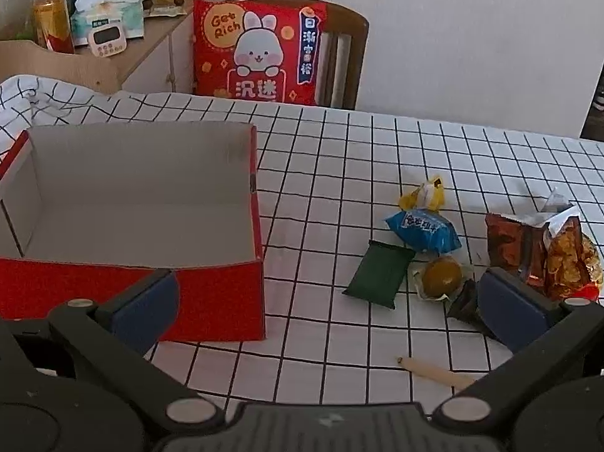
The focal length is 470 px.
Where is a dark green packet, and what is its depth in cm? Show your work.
Location: (377, 279)
Opposite edges: (360, 264), (402, 281)
Size in the image = √((402 − 360)² + (281 − 264)²) = 45 px
Real size ≈ 4.7 cm
Depth = focal length × real size ÷ size in the image = 470 × 4.7 ÷ 45 = 49.1 cm
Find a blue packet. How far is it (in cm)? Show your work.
Location: (422, 231)
Opposite edges: (388, 225), (457, 236)
Size in the image = √((457 − 388)² + (236 − 225)²) = 70 px
Real size ≈ 7.7 cm
Depth = focal length × real size ÷ size in the image = 470 × 7.7 ÷ 70 = 51.7 cm
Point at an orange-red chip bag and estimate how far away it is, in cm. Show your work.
Location: (256, 50)
Opposite edges: (194, 51), (316, 53)
Size in the image = √((316 − 194)² + (53 − 51)²) = 122 px
Real size ≈ 32.3 cm
Depth = focal length × real size ÷ size in the image = 470 × 32.3 ÷ 122 = 124.4 cm
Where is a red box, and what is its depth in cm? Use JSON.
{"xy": [89, 208], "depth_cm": 51.0}
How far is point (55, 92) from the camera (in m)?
0.71
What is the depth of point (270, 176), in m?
0.60
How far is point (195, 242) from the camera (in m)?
0.49
